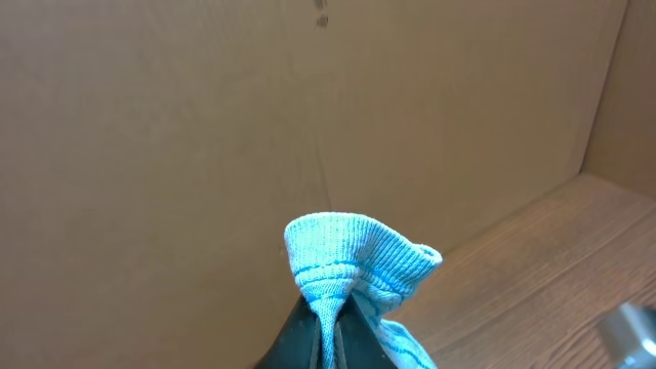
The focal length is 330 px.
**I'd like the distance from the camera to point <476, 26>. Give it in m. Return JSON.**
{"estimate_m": 0.487}

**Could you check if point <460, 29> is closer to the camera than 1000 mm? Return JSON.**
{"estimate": true}

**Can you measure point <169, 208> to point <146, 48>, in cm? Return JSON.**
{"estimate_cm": 18.3}

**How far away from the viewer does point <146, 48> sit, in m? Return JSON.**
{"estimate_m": 0.311}

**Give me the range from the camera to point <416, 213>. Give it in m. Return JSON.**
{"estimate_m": 0.630}

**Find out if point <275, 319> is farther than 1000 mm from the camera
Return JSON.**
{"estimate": false}

